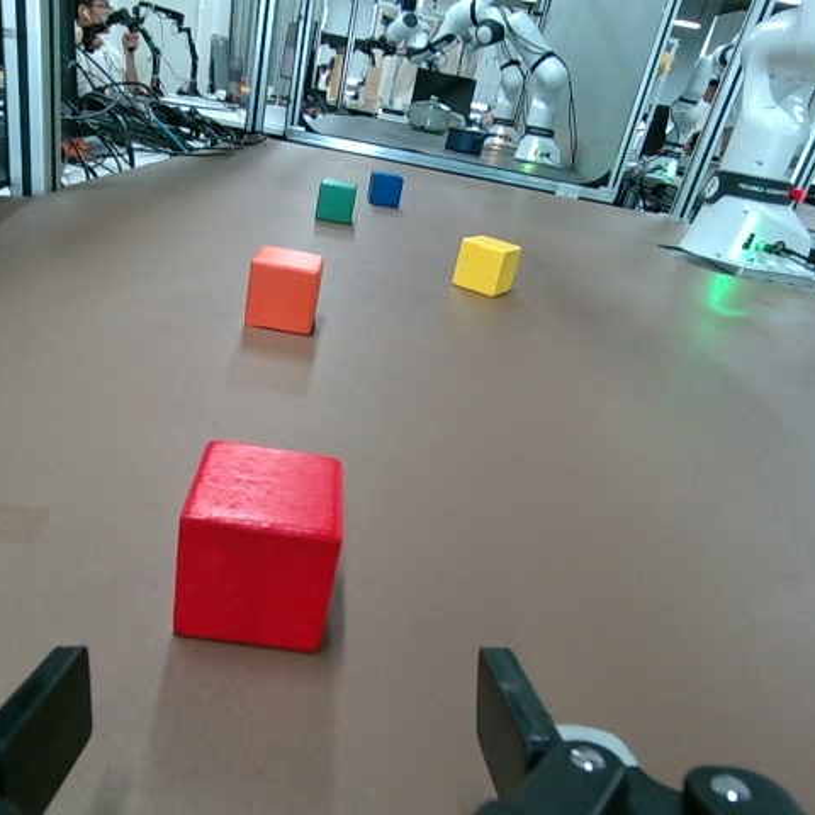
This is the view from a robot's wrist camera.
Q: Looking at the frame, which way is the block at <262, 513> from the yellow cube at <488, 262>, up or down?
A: down
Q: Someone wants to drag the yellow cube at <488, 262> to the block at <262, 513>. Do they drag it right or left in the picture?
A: left
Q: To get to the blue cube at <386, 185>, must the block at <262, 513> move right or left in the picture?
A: right
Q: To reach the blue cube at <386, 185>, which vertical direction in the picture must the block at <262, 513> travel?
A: up
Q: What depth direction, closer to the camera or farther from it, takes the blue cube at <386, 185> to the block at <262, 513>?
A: closer
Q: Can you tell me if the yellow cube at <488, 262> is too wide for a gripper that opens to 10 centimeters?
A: no
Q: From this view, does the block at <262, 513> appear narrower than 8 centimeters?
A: yes
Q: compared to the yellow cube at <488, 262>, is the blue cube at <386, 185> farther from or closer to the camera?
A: farther
